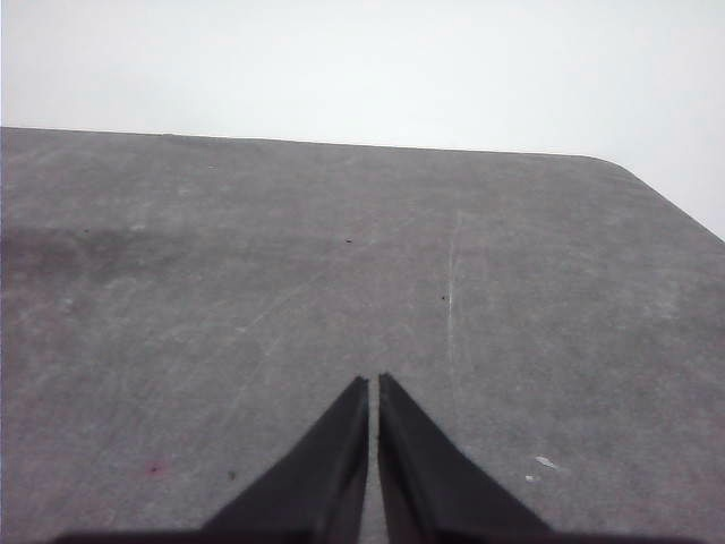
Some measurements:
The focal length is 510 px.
Operator: Looking at this photo, is the spot at <50, 444> or the spot at <435, 16> farther from where the picture was taken? Answer in JSON.
Robot: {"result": "spot at <435, 16>"}
Operator: What's farther from the viewpoint: the spot at <120, 119> or the spot at <593, 232>? Answer in JSON.
Robot: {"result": "spot at <120, 119>"}
Operator: Compute the depth of the spot at <264, 323> in camera coordinates. In inches, please. Answer in JSON.
Robot: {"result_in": 13.6}
